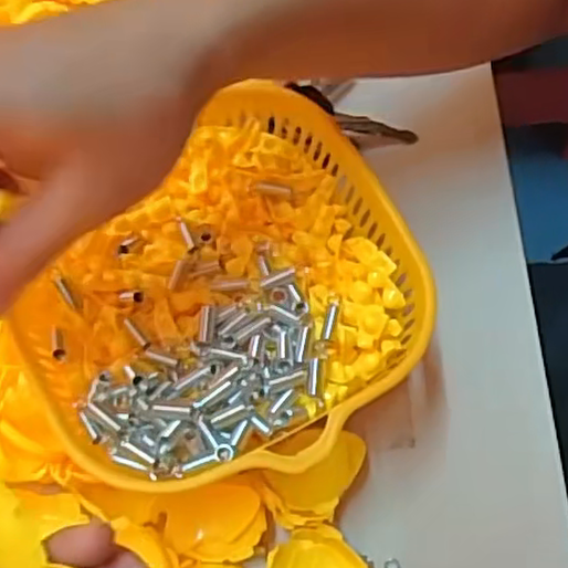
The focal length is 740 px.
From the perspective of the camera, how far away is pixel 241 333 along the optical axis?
31.7 centimetres

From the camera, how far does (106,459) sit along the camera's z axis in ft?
0.92

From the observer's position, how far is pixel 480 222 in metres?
0.42

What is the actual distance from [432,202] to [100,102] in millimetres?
245

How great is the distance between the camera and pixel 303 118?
0.35 m

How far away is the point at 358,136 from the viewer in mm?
419

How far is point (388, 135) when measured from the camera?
1.386ft

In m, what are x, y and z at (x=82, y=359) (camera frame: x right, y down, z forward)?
(-0.088, 0.033, 0.319)

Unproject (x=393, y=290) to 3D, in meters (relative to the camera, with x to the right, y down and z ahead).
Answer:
(0.049, 0.003, 0.327)

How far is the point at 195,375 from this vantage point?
31.1cm

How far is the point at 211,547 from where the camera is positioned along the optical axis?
31.7 centimetres

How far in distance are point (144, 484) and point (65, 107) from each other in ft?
0.45

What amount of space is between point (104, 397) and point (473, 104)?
267mm

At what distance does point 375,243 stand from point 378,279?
0.02 m

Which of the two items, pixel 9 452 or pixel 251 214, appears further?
pixel 251 214

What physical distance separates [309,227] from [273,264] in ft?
0.10

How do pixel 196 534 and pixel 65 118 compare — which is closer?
pixel 65 118

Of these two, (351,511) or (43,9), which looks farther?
(43,9)

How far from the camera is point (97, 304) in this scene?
1.112 feet

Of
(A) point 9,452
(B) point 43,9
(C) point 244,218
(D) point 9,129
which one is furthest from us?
(B) point 43,9

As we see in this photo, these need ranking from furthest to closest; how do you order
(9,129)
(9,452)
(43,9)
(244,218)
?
(43,9)
(244,218)
(9,452)
(9,129)

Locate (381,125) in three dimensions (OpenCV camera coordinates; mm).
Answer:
(55, -89, 421)
